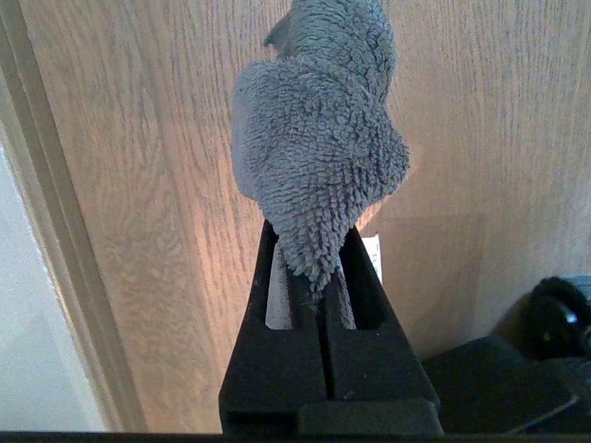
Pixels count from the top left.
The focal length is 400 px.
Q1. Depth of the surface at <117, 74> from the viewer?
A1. 41.1cm

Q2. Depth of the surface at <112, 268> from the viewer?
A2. 50.0cm

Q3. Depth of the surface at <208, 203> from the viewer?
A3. 47.5cm

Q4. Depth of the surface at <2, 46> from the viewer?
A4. 35.6cm

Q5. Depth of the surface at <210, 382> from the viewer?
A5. 58.2cm

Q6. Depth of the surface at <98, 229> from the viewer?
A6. 47.8cm

